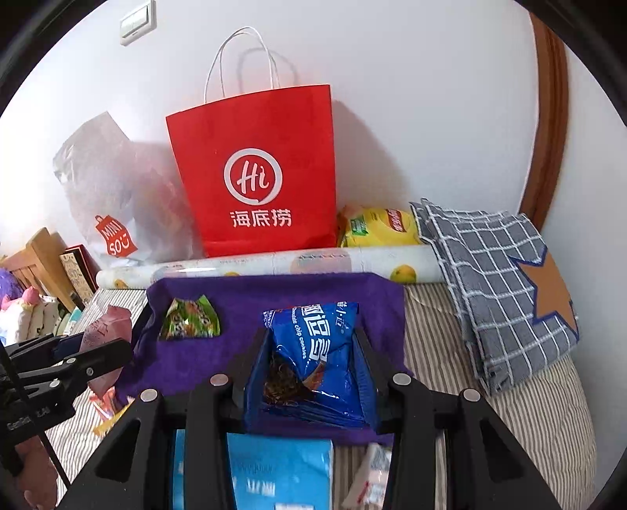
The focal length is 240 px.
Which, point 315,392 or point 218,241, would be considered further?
point 218,241

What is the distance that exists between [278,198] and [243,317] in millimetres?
167

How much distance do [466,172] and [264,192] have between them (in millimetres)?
381

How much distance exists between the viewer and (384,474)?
0.14 metres

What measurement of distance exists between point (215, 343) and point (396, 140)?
16.44 inches

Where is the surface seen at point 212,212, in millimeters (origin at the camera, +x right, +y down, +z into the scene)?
(-149, -93, 342)

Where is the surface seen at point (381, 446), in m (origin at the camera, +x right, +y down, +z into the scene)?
(0.067, 0.161, 0.176)

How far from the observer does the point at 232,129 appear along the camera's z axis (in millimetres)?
255

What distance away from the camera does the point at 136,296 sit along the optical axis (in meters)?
0.36

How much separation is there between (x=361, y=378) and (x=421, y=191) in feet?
1.38

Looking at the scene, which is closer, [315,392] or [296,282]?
[315,392]

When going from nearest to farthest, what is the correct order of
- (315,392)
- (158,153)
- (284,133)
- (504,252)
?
1. (315,392)
2. (284,133)
3. (504,252)
4. (158,153)

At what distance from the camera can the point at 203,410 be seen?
60 millimetres

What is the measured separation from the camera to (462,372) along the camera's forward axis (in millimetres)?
225

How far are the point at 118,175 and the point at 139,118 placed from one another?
162 mm

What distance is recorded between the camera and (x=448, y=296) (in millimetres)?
318

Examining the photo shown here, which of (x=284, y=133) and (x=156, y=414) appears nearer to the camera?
(x=156, y=414)

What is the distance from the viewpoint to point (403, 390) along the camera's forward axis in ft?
0.23

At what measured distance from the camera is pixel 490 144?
31.9 centimetres

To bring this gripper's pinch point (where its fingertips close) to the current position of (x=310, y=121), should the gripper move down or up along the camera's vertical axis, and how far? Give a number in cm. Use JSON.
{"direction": "up", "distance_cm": 21.4}

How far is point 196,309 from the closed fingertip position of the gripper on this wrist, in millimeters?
213

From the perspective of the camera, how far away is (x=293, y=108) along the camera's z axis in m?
0.23

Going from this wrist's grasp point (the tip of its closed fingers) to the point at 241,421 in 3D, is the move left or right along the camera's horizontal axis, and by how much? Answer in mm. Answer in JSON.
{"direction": "left", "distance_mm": 22}

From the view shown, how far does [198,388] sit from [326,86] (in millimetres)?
289

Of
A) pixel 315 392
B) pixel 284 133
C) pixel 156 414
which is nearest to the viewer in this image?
pixel 156 414

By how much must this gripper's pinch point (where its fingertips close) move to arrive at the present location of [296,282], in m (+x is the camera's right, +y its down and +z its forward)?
(-0.018, -0.024, 0.191)

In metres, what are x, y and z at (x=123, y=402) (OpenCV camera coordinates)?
(-0.204, 0.141, 0.176)
